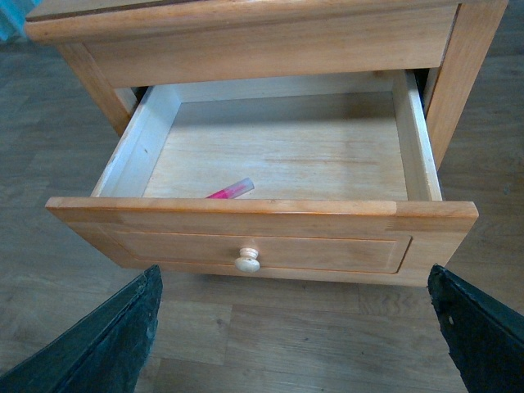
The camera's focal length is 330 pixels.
Which would be closer to the fingertips, the drawer located at [345, 205] or the wooden furniture leg located at [477, 20]? Reply in plain English.
closer: the drawer
Relative to the gripper, how far over to the left or right is the pink marker? No need to be exact. Reply in plain English.
It comes to 0.04 meters left.
how much further does the gripper need to advance to be level with the pink marker
No need to be exact. Reply in plain English.
Estimated 0.28 meters.
